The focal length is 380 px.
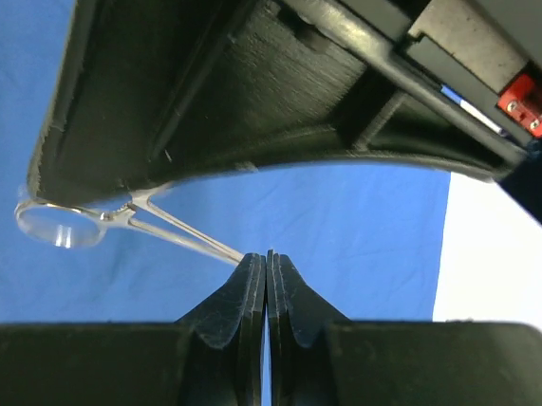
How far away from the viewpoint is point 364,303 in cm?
47.2

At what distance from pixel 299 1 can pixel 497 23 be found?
0.035 m

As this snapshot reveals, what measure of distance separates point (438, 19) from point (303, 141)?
39mm

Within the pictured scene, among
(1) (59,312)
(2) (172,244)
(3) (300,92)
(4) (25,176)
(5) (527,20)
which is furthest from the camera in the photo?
(2) (172,244)

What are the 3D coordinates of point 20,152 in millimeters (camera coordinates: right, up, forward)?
(-166, 34, 244)

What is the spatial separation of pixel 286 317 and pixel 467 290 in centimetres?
62.9

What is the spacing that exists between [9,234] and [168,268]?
11.7 cm

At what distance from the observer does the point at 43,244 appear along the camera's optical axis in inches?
10.19

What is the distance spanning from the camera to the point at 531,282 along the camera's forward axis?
0.538 meters

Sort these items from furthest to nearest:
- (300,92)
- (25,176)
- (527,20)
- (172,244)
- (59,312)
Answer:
(172,244)
(59,312)
(25,176)
(300,92)
(527,20)

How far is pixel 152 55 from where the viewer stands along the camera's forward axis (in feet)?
0.246

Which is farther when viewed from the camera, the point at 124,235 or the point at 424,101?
the point at 124,235

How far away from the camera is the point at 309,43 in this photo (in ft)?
0.256

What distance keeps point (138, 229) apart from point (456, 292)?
0.533m

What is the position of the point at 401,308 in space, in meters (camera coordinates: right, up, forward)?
(0.181, -0.148, 0.519)

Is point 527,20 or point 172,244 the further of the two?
point 172,244

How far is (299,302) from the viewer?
9.0 centimetres

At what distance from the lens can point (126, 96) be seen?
0.263 feet

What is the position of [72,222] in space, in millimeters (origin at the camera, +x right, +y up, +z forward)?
(-144, -14, 268)

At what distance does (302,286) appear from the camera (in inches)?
3.98

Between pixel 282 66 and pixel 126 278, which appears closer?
pixel 282 66

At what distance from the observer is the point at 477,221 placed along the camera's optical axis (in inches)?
23.69

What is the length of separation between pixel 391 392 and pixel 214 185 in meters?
0.307
